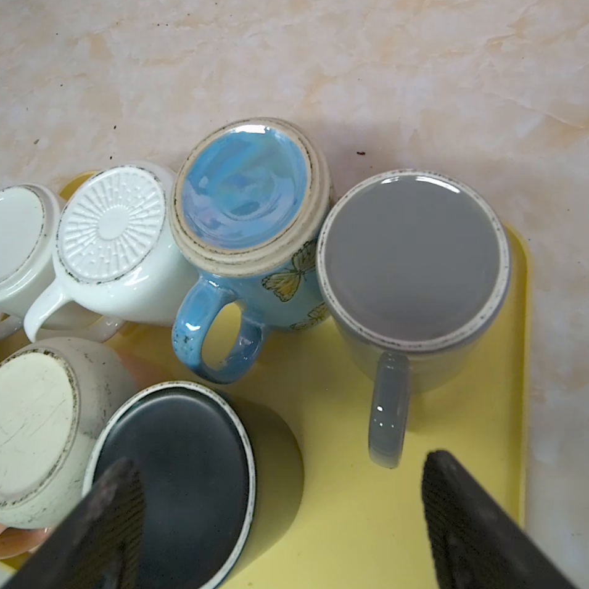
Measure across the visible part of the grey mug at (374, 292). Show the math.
Actual span ≈ 6.8 cm
Edge pixels: (316, 253), (466, 354)
Span in pixels = √((466 − 316)² + (354 − 253)²) = 181 px
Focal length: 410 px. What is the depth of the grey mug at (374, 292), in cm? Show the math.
Depth = focal length × actual span ÷ span in pixels = 410 × 6.8 ÷ 181 = 15.4 cm
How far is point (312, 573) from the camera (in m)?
0.23
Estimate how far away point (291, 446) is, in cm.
23.7
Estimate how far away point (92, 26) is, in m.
0.49
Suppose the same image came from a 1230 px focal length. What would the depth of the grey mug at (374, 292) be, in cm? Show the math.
Depth = focal length × actual span ÷ span in pixels = 1230 × 6.8 ÷ 181 = 46.2 cm
